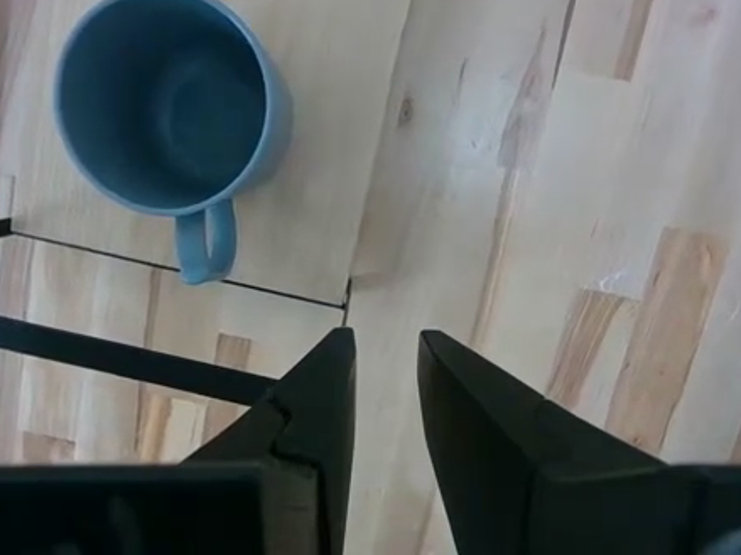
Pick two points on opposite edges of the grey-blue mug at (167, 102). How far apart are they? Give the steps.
True span ≈ 8.6 cm
Edges: (86, 16), (247, 187)
Apparent span = √((247 − 86)² + (187 − 16)²) = 235 px
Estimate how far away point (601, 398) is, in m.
0.361
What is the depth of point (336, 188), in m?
0.301
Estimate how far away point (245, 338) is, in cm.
36.6
